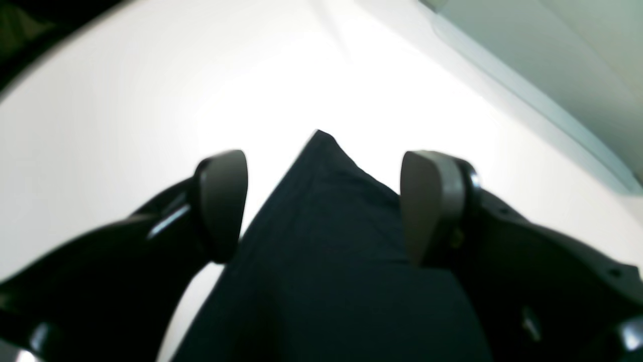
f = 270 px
Question: For the spot at pixel (507,89) and the spot at pixel (47,168), how much farther from the camera is the first?
Options: 458 mm | 135 mm | 249 mm
Answer: 249 mm

Question: For the spot at pixel (487,77) and the spot at pixel (102,120), how much farther from the camera is the first?
Options: 216 mm | 390 mm
Answer: 216 mm

Question: For the spot at pixel (373,244) and the spot at pixel (228,281), how much farther from the camera is the first?
Options: 54 mm | 112 mm
Answer: 54 mm

Question: For the spot at pixel (610,214) and the T-shirt at (322,241), how much farther from the camera is the first?
Options: 323 mm | 178 mm
Answer: 178 mm

Question: How far is the T-shirt at (322,241) from the spot at pixel (102,120)?
Options: 231 mm | 486 mm
Answer: 231 mm

